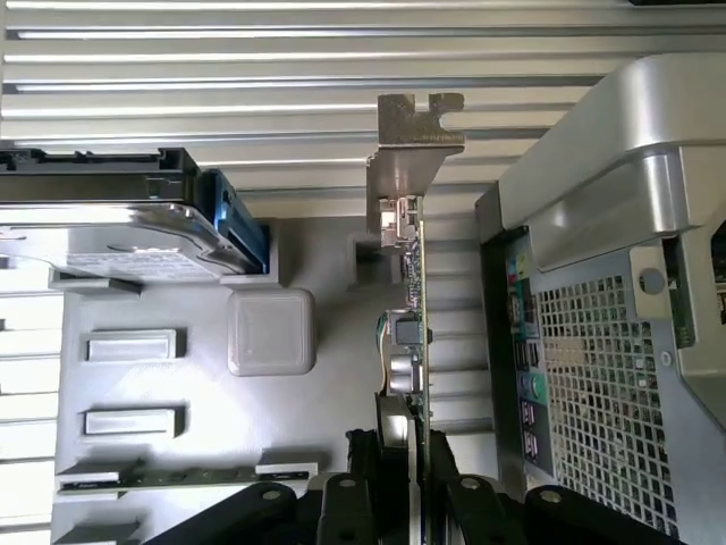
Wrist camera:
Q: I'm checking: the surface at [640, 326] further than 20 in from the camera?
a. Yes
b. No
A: b. No
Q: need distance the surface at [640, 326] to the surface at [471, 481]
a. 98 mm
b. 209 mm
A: a. 98 mm
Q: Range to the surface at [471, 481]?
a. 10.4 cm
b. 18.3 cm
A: a. 10.4 cm
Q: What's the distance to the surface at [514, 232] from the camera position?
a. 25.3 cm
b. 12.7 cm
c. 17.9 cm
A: a. 25.3 cm
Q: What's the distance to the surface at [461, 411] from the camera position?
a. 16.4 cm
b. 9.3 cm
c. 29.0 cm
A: c. 29.0 cm
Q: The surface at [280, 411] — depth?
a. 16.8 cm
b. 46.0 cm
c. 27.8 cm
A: c. 27.8 cm
